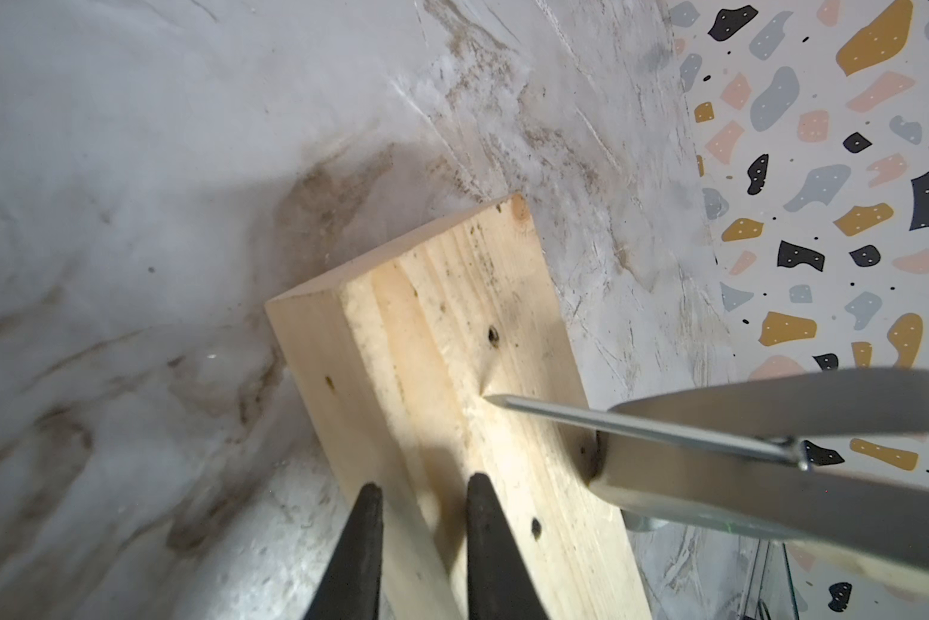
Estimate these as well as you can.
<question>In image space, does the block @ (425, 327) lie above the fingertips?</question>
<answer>yes</answer>
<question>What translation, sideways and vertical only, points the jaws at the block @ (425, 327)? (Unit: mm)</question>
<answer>4 millimetres right and 37 millimetres up</answer>
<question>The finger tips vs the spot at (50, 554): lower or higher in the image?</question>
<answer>higher</answer>
